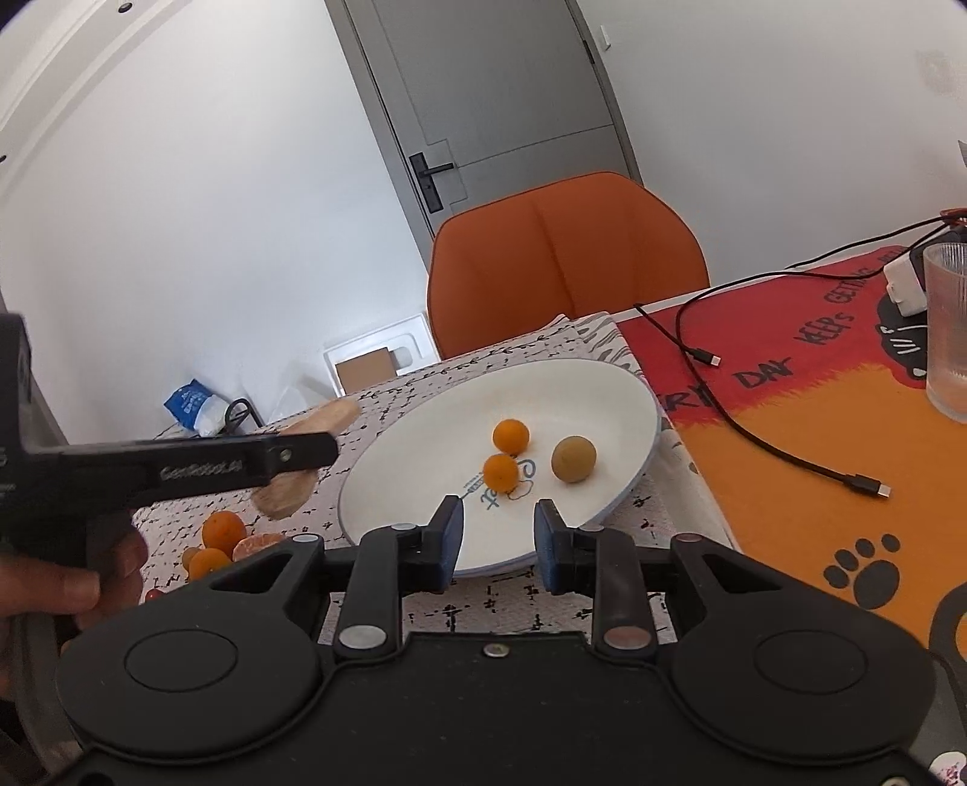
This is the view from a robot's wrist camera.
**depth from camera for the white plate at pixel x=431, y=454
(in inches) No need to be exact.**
13 inches

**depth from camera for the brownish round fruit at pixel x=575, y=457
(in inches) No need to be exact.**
10 inches

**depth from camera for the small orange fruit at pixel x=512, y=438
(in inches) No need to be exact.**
12 inches

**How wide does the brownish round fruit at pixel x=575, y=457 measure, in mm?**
26 millimetres

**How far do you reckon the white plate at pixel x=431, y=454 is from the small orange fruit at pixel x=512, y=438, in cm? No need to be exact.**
7 centimetres

